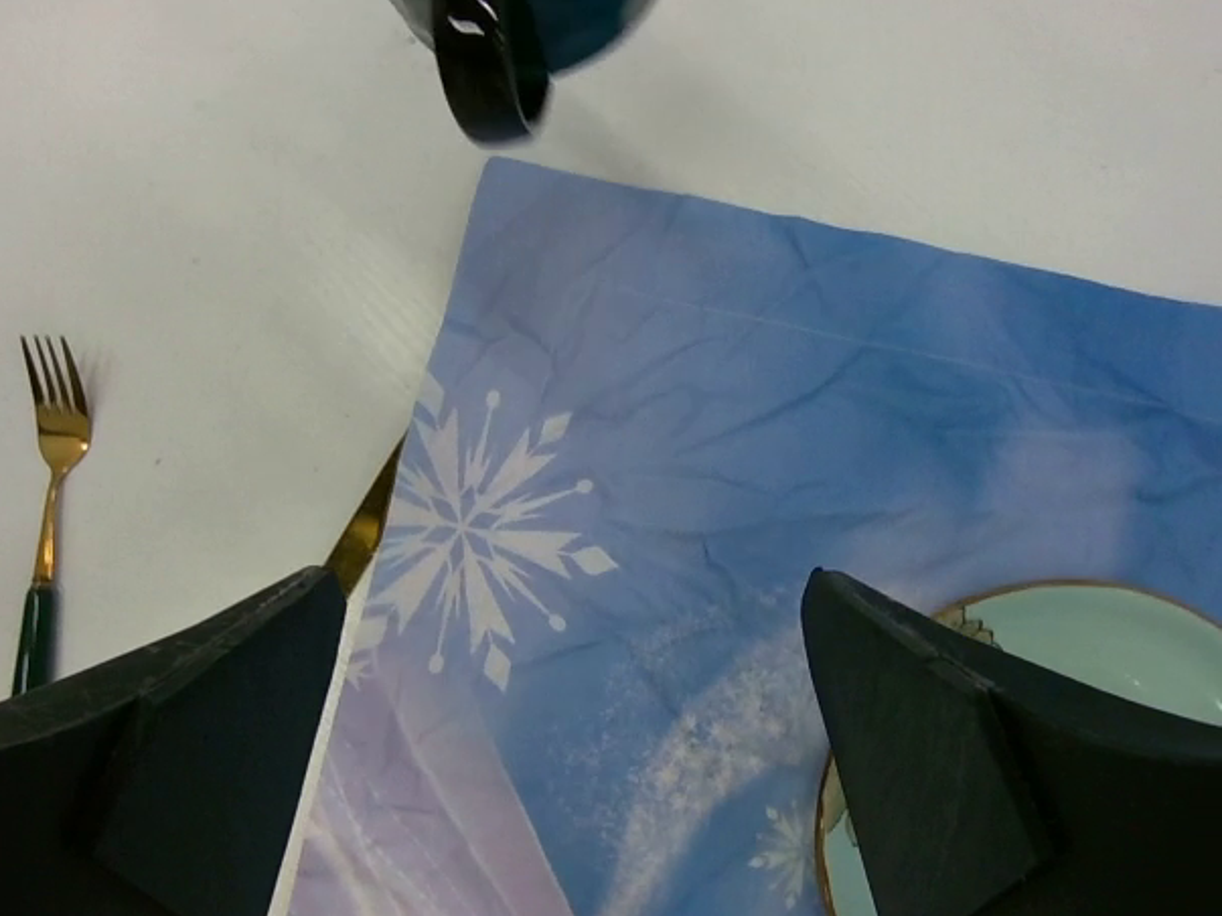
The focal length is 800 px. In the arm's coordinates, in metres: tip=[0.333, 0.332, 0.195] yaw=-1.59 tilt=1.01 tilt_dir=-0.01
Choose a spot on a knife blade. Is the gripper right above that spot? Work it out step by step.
Knife blade: pixel (361, 527)
Going straight down, the gripper lands at: (580, 588)
Error right in the image ≈ -0.093 m
Error up in the image ≈ 0.025 m
Image right, in the arm's axes = (cos(yaw), sin(yaw)) = (cos(-1.59), sin(-1.59)) = (-0.019, -1.000)
Image up, in the arm's axes = (-sin(yaw), cos(yaw)) = (1.000, -0.019)
Move = error right · image right + error up · image up = -0.093 · (-0.019, -1.000) + 0.025 · (1.000, -0.019) = (0.027, 0.093) m
Target = tip + move = (0.333, 0.332) + (0.027, 0.093) = (0.360, 0.425) m
Distance to move = √(0.027² + 0.093²) = 0.097 m
Lined up (within 0.02 m)? 0.097 ≥ 0.02, so no
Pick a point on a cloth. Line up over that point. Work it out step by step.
Cloth: pixel (736, 454)
Going straight down, the gripper lands at: (580, 588)
Error right in the image ≈ 0.065 m
Error up in the image ≈ 0.055 m
Image right, in the arm's axes = (cos(yaw), sin(yaw)) = (cos(-1.59), sin(-1.59)) = (-0.019, -1.000)
Image up, in the arm's axes = (-sin(yaw), cos(yaw)) = (1.000, -0.019)
Move = error right · image right + error up · image up = 0.065 · (-0.019, -1.000) + 0.055 · (1.000, -0.019) = (0.054, -0.066) m
Target = tip + move = (0.333, 0.332) + (0.054, -0.066) = (0.387, 0.266) m
Distance to move = √(0.054² + (-0.066)²) = 0.085 m
Lined up to begin with (within 0.02 m)? 0.085 ≥ 0.02, so no
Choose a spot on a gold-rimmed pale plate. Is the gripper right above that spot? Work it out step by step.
Gold-rimmed pale plate: pixel (1109, 641)
Going straight down, the gripper lands at: (580, 588)
Error right in the image ≈ 0.213 m
Error up in the image ≈ -0.022 m
Image right, in the arm's axes = (cos(yaw), sin(yaw)) = (cos(-1.59), sin(-1.59)) = (-0.019, -1.000)
Image up, in the arm's axes = (-sin(yaw), cos(yaw)) = (1.000, -0.019)
Move = error right · image right + error up · image up = 0.213 · (-0.019, -1.000) + (-0.022) · (1.000, -0.019) = (-0.026, -0.213) m
Target = tip + move = (0.333, 0.332) + (-0.026, -0.213) = (0.307, 0.119) m
Distance to move = √((-0.026)² + (-0.213)²) = 0.215 m
Lined up (within 0.02 m)? 0.215 ≥ 0.02, so no
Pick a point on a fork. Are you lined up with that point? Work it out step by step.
Fork: pixel (47, 497)
Going straight down, the gripper lands at: (580, 588)
Error right in the image ≈ -0.232 m
Error up in the image ≈ 0.039 m
Image right, in the arm's axes = (cos(yaw), sin(yaw)) = (cos(-1.59), sin(-1.59)) = (-0.019, -1.000)
Image up, in the arm's axes = (-sin(yaw), cos(yaw)) = (1.000, -0.019)
Move = error right · image right + error up · image up = -0.232 · (-0.019, -1.000) + 0.039 · (1.000, -0.019) = (0.043, 0.231) m
Target = tip + move = (0.333, 0.332) + (0.043, 0.231) = (0.376, 0.563) m
Distance to move = √(0.043² + 0.231²) = 0.235 m
Lined up (within 0.02 m)? 0.235 ≥ 0.02, so no
